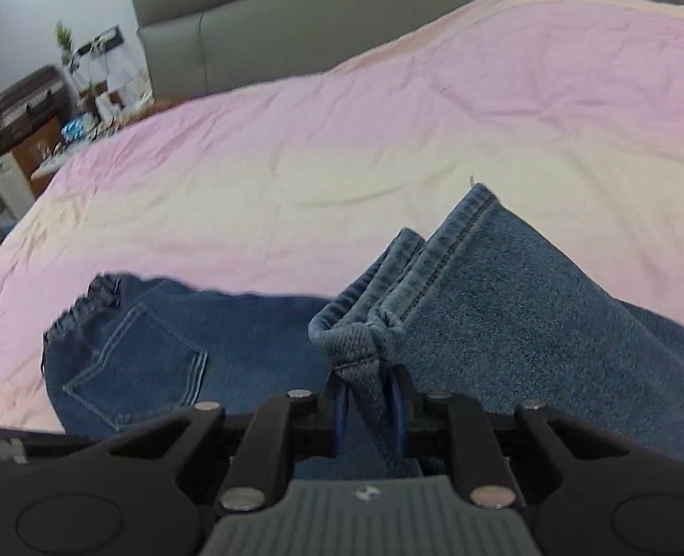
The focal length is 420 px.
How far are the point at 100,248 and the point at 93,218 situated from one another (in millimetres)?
144

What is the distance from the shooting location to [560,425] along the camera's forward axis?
7.8 centimetres

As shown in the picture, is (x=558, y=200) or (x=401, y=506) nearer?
(x=401, y=506)

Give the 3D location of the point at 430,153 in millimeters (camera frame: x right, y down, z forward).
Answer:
(121, -173, 561)

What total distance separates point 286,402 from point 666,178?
21.31 inches

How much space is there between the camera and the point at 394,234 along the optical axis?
46.5cm

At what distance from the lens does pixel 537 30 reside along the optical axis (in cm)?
62.3

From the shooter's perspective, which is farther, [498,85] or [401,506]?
[498,85]

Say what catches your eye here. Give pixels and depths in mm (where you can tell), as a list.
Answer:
- cluttered bedside stand (32, 130): 1465 mm
- bed cover (431, 119): 624 mm
- bunched leg hems (374, 341)
- pants (516, 323)
- pocket (141, 370)

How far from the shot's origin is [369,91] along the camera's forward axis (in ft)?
2.418

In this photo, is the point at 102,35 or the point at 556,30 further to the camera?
the point at 102,35

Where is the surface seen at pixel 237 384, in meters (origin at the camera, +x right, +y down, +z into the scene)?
(-0.099, 0.099, 0.377)

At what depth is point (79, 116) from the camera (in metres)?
1.606

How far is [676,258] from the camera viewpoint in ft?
1.075

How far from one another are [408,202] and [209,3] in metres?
1.063

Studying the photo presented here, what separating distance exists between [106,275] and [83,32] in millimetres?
1595

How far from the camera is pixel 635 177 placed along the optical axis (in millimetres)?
421

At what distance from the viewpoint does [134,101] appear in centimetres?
150.6
